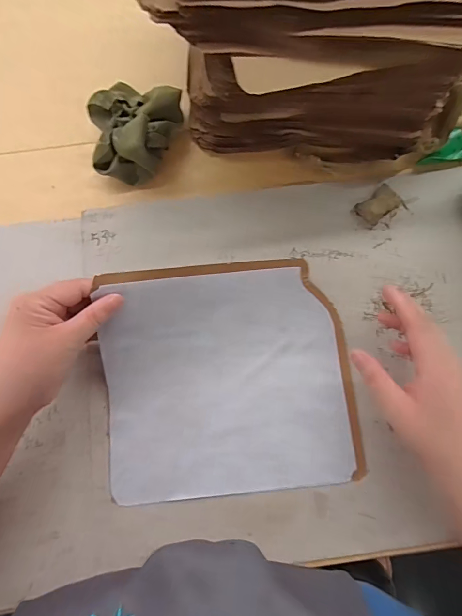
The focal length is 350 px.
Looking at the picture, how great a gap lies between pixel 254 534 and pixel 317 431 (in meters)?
0.108

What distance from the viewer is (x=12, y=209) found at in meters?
0.416

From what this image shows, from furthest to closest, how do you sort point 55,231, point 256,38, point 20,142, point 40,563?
point 20,142
point 55,231
point 40,563
point 256,38

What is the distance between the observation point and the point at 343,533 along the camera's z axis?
32.2cm

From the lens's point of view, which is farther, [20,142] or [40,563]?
[20,142]

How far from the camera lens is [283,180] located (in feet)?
1.282

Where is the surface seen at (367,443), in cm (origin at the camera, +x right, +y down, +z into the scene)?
(12.8, 12.7, 33.4)

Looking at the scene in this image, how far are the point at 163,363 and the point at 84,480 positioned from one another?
0.131 metres

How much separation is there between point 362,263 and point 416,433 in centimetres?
17.9

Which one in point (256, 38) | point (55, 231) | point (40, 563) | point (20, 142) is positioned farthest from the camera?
point (20, 142)

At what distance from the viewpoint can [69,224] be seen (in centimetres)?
38.9

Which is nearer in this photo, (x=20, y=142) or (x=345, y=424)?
(x=345, y=424)

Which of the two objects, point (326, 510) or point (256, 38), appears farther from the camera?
point (326, 510)

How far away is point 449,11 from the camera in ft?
0.826

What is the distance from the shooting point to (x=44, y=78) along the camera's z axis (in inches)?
21.17

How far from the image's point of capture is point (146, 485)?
33.1cm

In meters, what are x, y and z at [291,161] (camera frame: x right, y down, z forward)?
(0.067, -0.162, 0.392)

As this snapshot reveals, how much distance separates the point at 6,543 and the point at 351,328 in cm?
38.3

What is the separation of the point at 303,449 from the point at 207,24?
0.358m

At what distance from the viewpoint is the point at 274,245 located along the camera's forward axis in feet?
1.255

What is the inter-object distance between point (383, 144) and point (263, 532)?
410 mm

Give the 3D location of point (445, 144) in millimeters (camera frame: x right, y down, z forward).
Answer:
(240, -183, 398)

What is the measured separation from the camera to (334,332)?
0.358m
